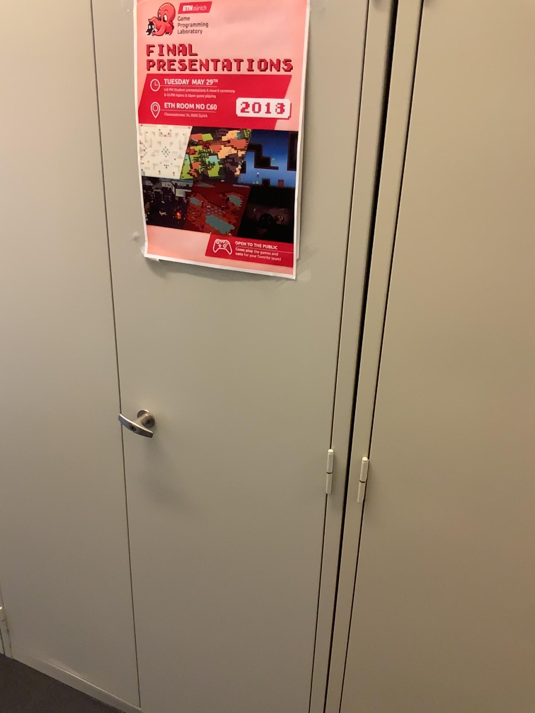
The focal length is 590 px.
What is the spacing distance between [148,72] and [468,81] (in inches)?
19.8

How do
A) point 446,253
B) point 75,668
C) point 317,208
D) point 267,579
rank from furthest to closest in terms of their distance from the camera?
point 75,668 > point 267,579 > point 317,208 > point 446,253

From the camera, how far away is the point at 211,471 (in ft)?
3.95

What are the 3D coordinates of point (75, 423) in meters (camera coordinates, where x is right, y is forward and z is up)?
(-0.43, 1.34, -0.17)

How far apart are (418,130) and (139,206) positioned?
1.65 ft

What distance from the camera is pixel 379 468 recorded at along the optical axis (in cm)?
103

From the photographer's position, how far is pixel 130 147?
103 centimetres

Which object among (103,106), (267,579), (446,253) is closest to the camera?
(446,253)

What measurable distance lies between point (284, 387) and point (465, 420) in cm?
31

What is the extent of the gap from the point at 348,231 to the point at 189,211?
0.28 meters

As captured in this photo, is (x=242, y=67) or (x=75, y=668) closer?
(x=242, y=67)

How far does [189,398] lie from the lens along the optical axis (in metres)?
1.17

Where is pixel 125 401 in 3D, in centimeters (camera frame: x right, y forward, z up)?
(-30, 125, -11)

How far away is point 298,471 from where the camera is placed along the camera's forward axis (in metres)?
1.11

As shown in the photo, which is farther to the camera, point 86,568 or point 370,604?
point 86,568

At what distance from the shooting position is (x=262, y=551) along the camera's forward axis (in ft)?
4.00

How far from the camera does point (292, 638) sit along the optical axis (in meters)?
1.26

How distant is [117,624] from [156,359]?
2.57 ft

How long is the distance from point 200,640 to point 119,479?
43cm

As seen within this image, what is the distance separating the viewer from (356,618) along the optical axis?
1.16m

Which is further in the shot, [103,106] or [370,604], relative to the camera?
[370,604]

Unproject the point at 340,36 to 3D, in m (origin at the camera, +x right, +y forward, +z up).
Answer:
(0.10, 0.83, 0.44)

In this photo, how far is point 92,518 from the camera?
1421 millimetres
